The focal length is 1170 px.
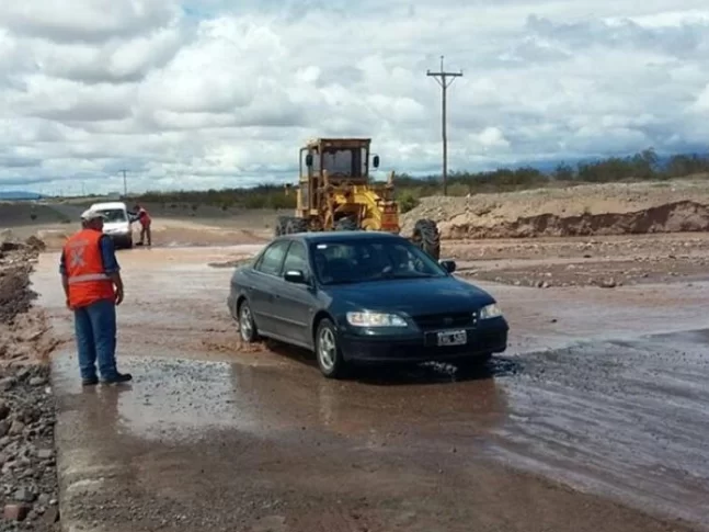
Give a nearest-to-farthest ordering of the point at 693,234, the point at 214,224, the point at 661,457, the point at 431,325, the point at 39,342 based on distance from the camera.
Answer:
the point at 661,457 < the point at 431,325 < the point at 39,342 < the point at 693,234 < the point at 214,224

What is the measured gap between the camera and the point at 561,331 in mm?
15144

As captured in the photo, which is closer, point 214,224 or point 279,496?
point 279,496

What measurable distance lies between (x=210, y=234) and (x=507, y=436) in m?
44.4

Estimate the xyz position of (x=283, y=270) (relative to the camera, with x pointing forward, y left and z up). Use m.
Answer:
(13.49, 0.82, -0.05)

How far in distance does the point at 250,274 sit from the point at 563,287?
8.77 m

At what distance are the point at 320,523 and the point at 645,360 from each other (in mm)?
6674

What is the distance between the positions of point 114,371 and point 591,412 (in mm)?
4860

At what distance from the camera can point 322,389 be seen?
1137cm

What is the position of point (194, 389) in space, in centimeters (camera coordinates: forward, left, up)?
(1144, 156, -121)

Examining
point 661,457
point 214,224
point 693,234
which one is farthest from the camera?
point 214,224

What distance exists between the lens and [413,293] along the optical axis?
38.6 feet

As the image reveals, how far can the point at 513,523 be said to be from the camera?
671cm

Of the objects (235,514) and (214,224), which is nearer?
(235,514)

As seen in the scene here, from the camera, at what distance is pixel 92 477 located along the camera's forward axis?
26.2 ft

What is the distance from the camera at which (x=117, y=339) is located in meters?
15.5

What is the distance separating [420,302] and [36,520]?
4892 millimetres

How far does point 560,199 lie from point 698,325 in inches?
1165

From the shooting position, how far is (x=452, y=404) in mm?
10452

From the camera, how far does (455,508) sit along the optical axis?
23.1 ft

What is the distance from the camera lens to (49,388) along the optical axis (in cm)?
1213

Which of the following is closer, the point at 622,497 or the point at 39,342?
the point at 622,497

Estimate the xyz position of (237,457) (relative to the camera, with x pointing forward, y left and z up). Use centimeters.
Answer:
(849, 85, -139)
